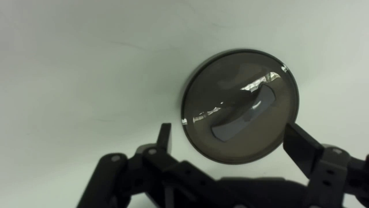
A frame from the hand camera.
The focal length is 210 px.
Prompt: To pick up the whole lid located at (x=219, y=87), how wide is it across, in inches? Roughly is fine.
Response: 5 inches, roughly.

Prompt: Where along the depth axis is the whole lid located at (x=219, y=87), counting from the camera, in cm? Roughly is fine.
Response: I'd estimate 20 centimetres.

